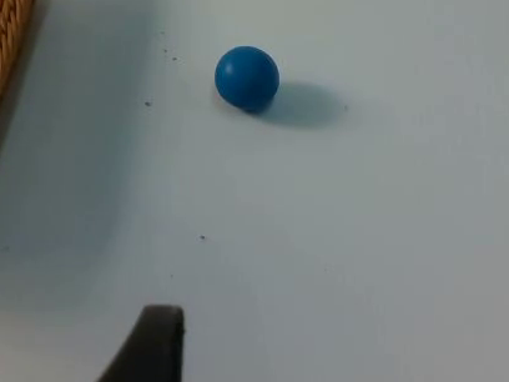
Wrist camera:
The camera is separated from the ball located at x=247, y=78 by 48.2 cm.
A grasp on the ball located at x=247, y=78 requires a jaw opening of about 4.3 cm.
